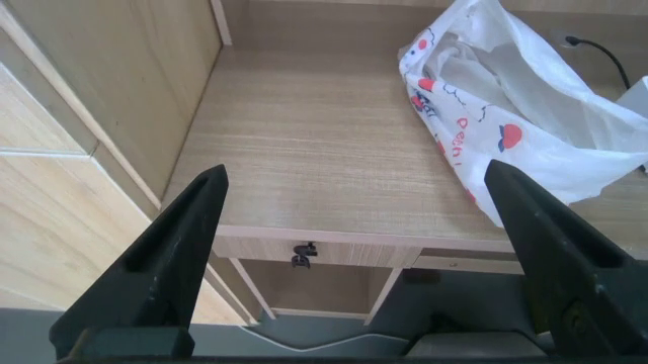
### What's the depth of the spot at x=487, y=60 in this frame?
Roughly 19.1 in.

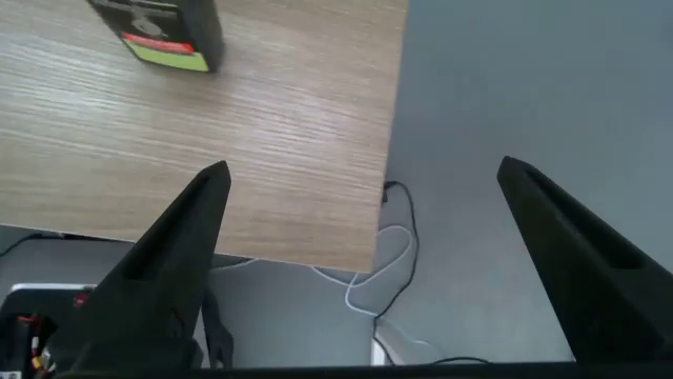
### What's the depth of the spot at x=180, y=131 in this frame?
Roughly 10.9 in.

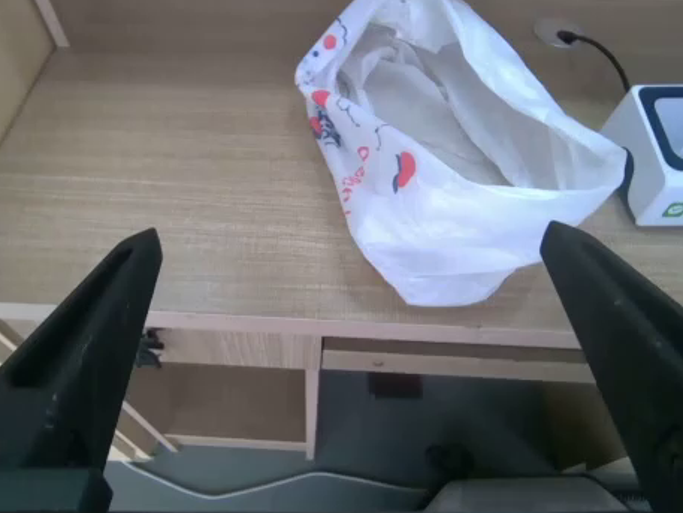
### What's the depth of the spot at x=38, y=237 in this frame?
Roughly 14.9 in.

